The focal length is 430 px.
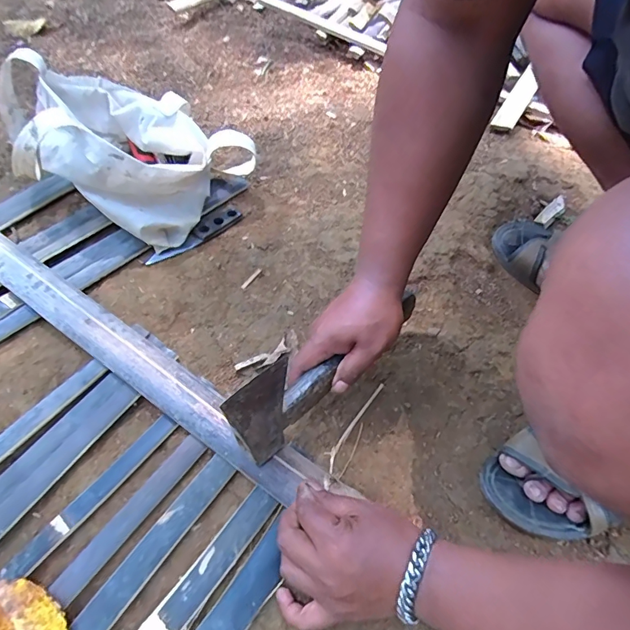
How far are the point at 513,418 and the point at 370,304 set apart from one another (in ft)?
0.770

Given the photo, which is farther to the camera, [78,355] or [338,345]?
[78,355]

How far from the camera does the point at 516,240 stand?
655 millimetres

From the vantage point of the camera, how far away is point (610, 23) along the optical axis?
0.435 metres

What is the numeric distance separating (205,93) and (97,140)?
15.66 inches

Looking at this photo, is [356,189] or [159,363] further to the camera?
[356,189]

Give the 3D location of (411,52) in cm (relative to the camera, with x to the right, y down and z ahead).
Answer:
(7.1, -19.3, 32.8)

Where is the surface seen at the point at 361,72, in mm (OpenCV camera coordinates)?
(93, -485, 890)

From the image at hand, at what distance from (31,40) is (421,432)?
1.064m

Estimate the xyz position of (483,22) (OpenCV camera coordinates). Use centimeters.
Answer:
(11.9, -20.7, 31.8)

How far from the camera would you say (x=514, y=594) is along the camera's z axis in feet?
0.834

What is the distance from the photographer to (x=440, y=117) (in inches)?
13.60

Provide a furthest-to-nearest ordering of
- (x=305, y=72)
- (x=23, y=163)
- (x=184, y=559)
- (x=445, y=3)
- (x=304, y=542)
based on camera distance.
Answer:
1. (x=305, y=72)
2. (x=23, y=163)
3. (x=184, y=559)
4. (x=304, y=542)
5. (x=445, y=3)

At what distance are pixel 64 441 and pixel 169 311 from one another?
0.622ft

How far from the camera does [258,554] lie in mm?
384

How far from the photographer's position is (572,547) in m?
0.418

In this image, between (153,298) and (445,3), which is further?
(153,298)

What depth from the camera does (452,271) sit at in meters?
0.610

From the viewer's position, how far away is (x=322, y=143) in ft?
2.510

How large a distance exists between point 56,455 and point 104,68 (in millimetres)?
775

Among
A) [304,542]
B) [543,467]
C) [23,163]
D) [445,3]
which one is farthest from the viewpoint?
[23,163]

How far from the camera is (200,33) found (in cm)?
93.1

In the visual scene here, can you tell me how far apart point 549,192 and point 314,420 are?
559 millimetres
